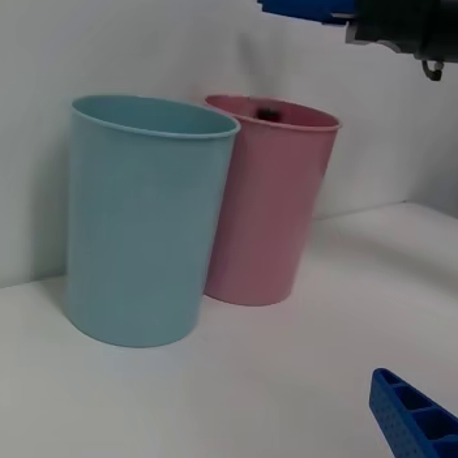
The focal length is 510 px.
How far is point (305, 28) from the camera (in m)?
0.694
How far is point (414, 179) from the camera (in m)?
1.019
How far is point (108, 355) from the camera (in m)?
0.478
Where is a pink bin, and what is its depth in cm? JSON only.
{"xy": [278, 165], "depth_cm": 51.9}
